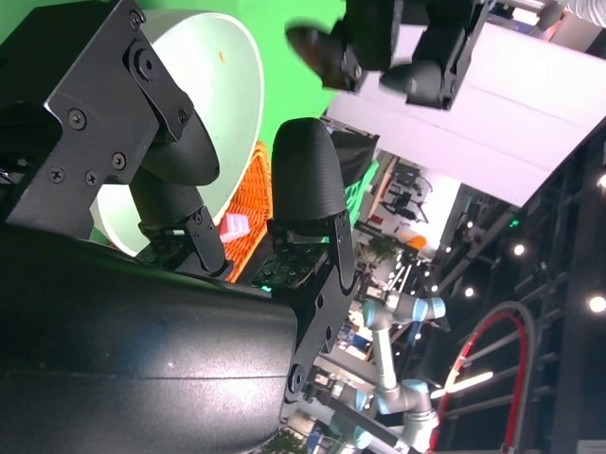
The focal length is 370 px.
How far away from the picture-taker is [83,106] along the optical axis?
0.063 m

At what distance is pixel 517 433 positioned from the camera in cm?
307.4

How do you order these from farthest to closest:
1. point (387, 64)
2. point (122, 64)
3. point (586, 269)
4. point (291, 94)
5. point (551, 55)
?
1. point (586, 269)
2. point (551, 55)
3. point (291, 94)
4. point (387, 64)
5. point (122, 64)

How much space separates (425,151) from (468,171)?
33.8cm

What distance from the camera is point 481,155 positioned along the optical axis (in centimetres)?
255.2

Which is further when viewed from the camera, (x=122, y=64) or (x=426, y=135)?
(x=426, y=135)

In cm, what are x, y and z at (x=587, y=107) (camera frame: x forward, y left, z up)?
(209.0, -160.9, 68.5)

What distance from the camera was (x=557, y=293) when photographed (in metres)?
3.659

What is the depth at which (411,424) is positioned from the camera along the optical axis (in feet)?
5.049

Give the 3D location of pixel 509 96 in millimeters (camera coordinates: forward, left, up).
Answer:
(2243, -1246, 798)

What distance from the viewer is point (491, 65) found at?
2.179 meters

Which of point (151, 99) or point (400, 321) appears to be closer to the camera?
point (151, 99)

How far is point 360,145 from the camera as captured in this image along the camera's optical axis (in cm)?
122.8

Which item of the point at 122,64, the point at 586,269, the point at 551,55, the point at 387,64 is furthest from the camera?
the point at 586,269

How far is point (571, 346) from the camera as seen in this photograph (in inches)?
121.05

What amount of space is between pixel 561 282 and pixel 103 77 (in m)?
4.503

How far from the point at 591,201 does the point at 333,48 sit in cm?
460.9

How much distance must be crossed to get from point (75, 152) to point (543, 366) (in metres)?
4.126

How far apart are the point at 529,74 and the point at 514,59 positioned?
0.417 ft

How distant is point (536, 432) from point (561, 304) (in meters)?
1.229

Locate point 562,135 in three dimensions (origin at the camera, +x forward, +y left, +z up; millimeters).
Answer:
(2250, -1580, 561)

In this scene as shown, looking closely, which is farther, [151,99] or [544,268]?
[544,268]

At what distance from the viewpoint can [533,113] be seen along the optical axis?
88.37 inches
